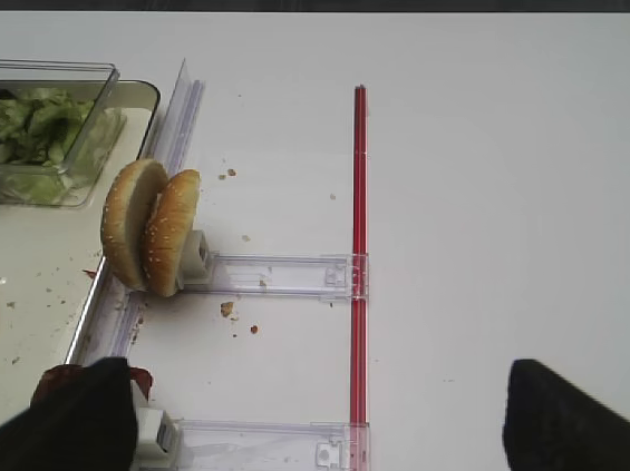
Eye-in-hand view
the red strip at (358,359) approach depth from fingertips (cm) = 21.6
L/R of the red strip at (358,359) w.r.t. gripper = right
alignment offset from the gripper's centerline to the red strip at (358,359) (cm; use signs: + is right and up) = [2.7, -13.0]
